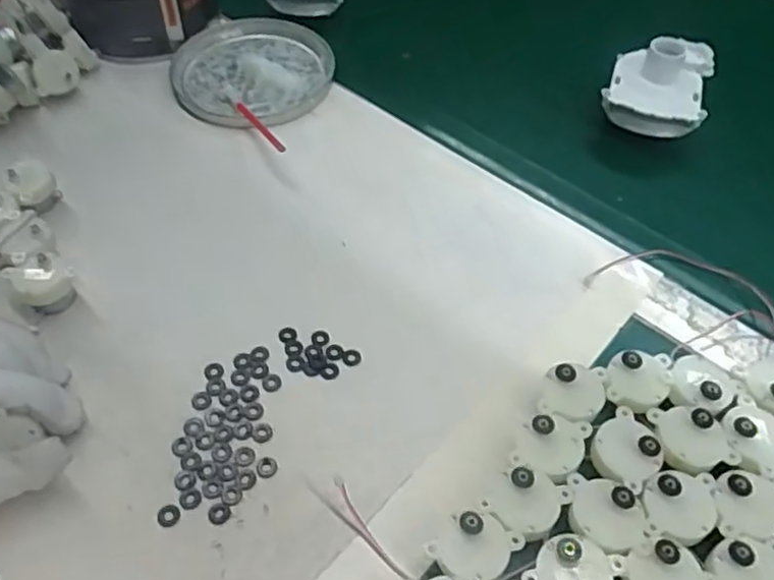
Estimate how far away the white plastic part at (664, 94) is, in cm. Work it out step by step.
Edge pixels: (601, 90), (703, 90)
Actual size ≈ 7.9 cm
Size in the image = 703 - 601 = 102 px
Focal length ≈ 680 px
Distance = focal length * actual size / size in the image = 680 * 7.9 / 102 = 52.7 cm
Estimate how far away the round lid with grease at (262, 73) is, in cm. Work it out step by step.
Edge pixels: (169, 77), (335, 68)
Actual size ≈ 13.8 cm
Size in the image = sqrt((335 - 169)^2 + (77 - 68)^2) = 166 px
Distance = focal length * actual size / size in the image = 680 * 13.8 / 166 = 56.5 cm
